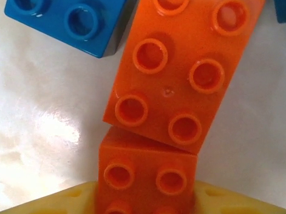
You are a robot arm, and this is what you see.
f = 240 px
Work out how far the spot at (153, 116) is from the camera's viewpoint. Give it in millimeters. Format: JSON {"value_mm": 70}
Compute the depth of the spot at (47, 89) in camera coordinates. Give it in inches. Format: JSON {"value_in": 3.6}
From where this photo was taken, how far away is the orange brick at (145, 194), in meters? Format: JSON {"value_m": 0.078}
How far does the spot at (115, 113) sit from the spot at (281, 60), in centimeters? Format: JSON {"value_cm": 6.1}
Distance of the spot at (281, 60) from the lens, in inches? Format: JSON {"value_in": 3.3}
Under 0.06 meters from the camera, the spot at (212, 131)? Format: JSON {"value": false}
